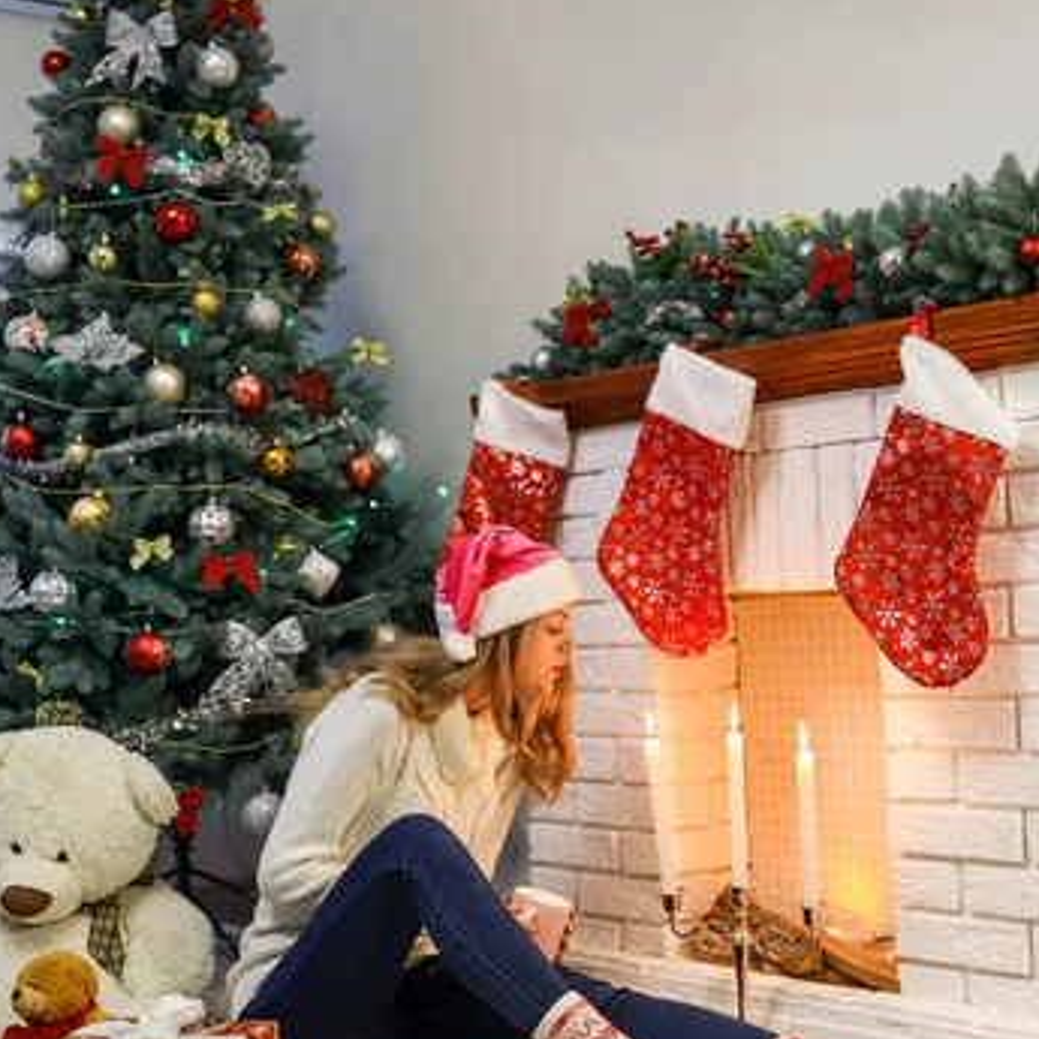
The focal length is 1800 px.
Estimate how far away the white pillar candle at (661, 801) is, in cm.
286.7
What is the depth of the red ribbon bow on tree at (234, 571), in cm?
338.9
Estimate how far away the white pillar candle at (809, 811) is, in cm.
260.4
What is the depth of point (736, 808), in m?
2.63
